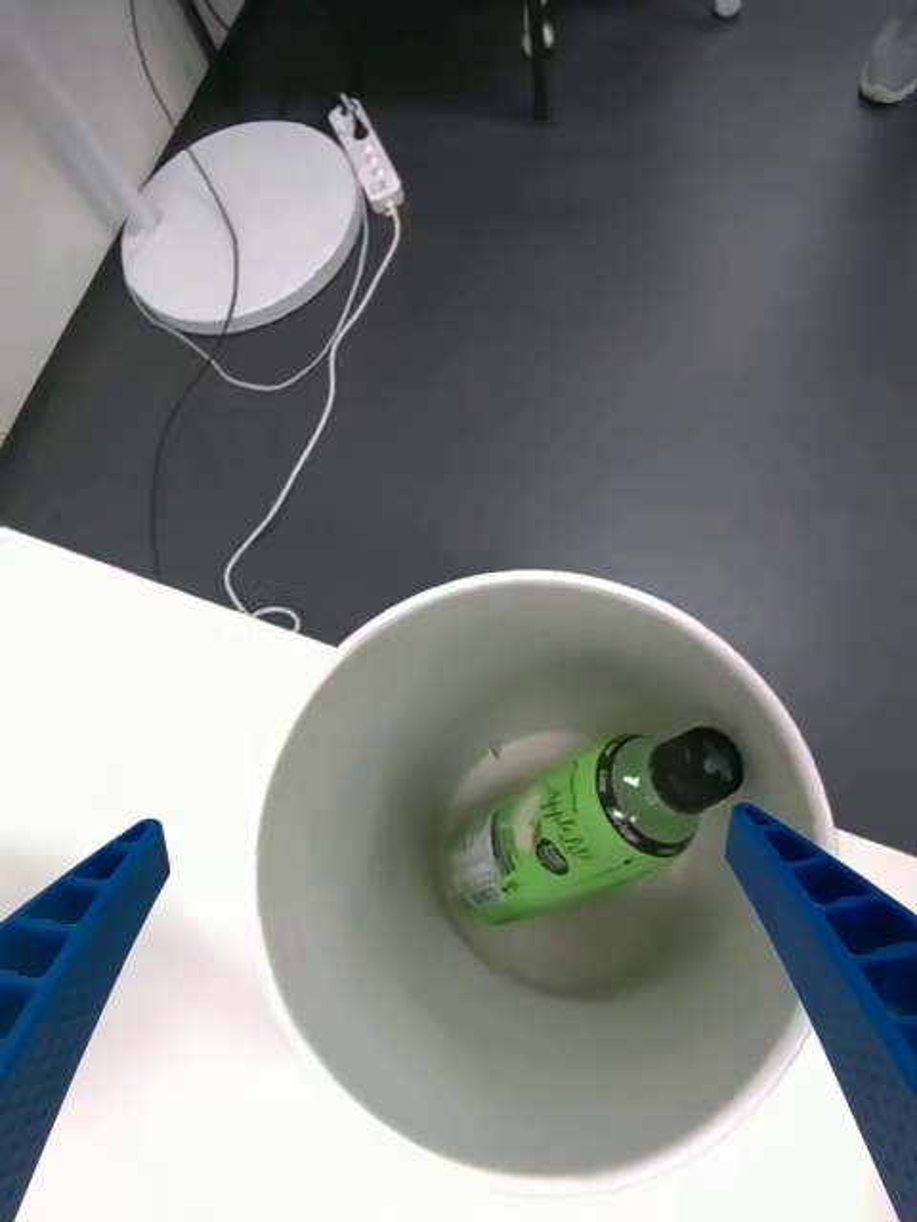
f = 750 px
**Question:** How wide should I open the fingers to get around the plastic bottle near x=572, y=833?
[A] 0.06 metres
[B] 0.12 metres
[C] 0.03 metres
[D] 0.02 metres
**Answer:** [A]

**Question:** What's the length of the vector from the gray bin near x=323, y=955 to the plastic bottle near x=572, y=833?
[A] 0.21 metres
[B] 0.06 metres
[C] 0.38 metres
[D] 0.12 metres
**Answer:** [D]

